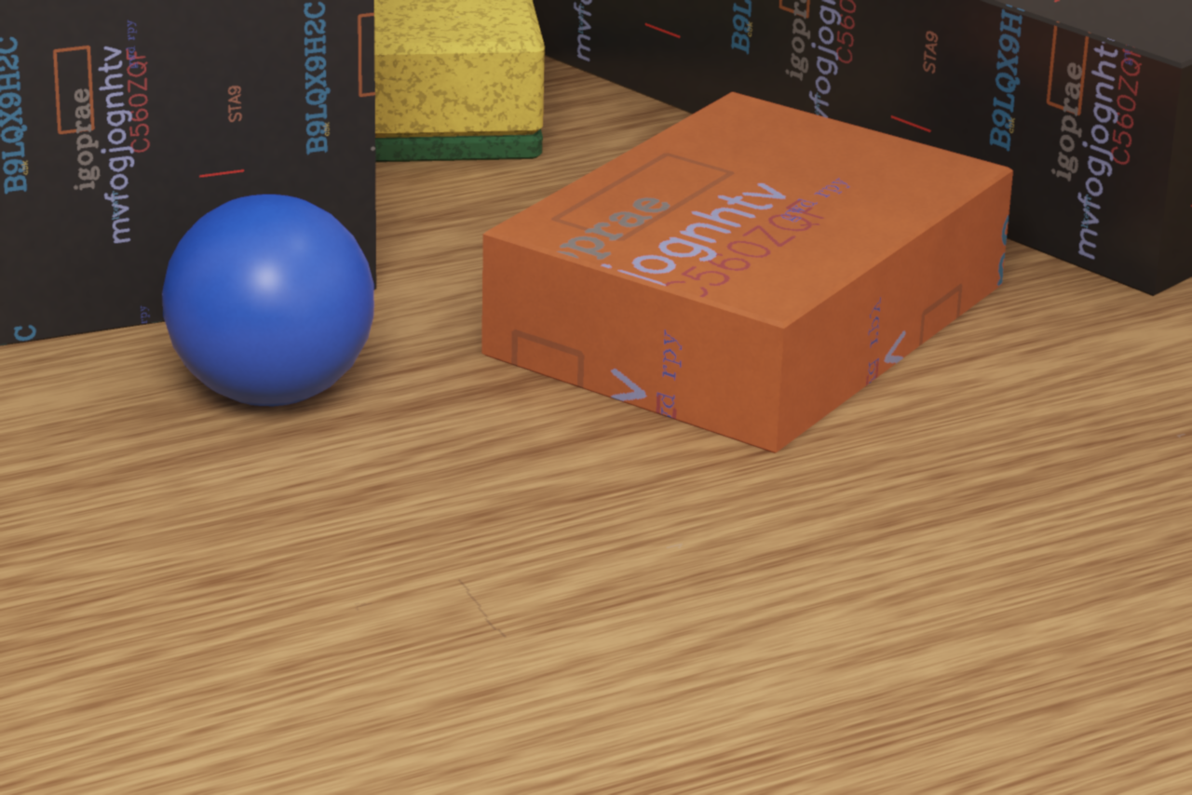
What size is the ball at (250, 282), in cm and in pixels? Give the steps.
True size: about 4.2 cm
Edges: (193, 225), (342, 374)
Apparent size = sqrt((342 - 193)^2 + (374 - 225)^2) = 211 px
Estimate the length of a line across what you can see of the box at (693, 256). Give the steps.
True size: about 9.5 cm
Edges: (525, 210), (946, 325)
Apparent size = sqrt((946 - 525)^2 + (325 - 210)^2) = 436 px
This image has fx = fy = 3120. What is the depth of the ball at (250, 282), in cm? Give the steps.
Distance from the camera = focal length * true size / apparent size = 3120 * 4.2 / 211 = 62.1 cm
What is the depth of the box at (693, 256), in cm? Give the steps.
Distance from the camera = focal length * true size / apparent size = 3120 * 9.5 / 436 = 68.0 cm
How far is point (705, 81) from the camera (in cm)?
77.2
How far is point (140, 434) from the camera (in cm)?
62.5
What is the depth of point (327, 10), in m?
0.65
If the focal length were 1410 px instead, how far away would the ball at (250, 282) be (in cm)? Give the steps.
Distance from the camera = focal length * true size / apparent size = 1410 * 4.2 / 211 = 28.1 cm
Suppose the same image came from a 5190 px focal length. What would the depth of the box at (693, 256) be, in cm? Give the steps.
Distance from the camera = focal length * true size / apparent size = 5190 * 9.5 / 436 = 113.1 cm
